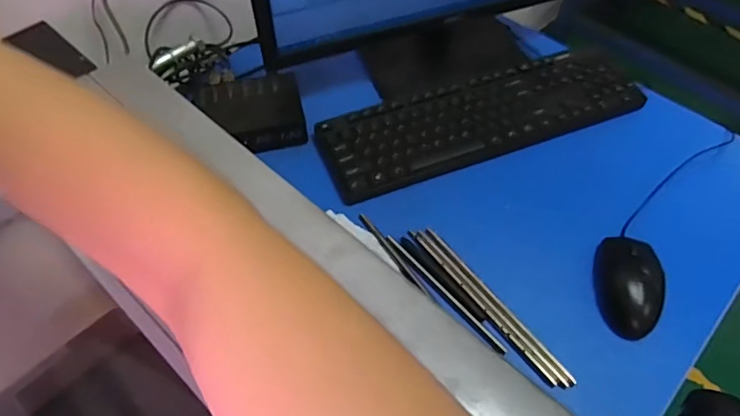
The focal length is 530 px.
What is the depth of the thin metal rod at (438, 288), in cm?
56.4
